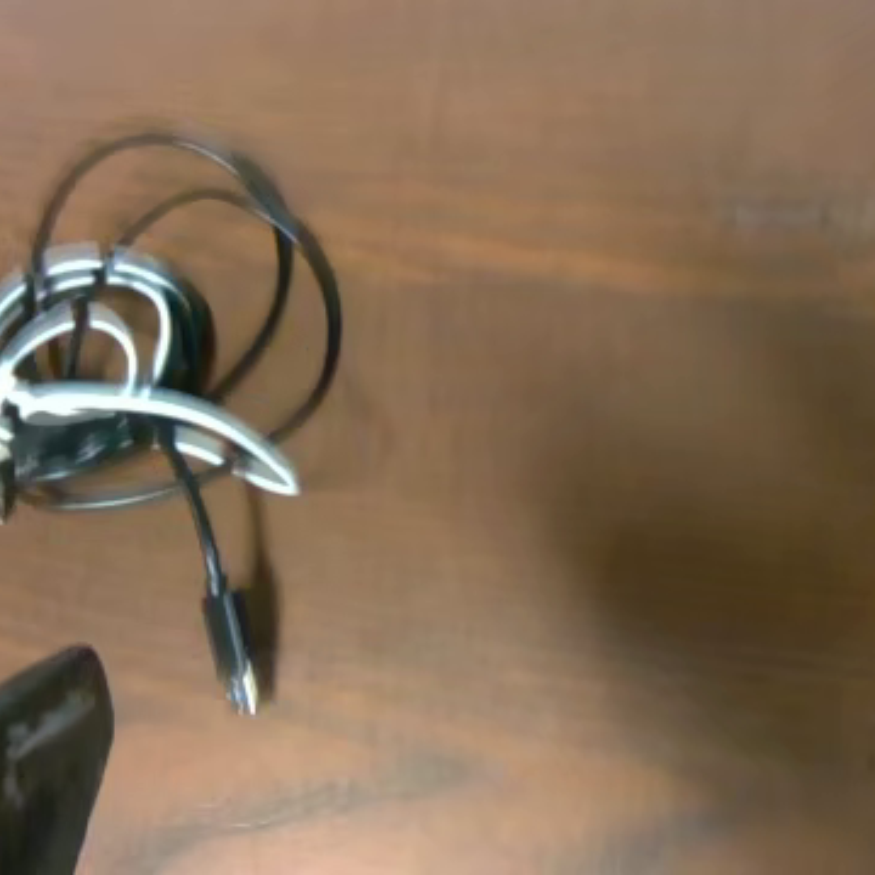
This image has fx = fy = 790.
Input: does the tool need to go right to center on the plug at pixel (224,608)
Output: No.
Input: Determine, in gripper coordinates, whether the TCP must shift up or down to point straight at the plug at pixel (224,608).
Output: Down.
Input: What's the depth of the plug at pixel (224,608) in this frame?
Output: 256 millimetres.
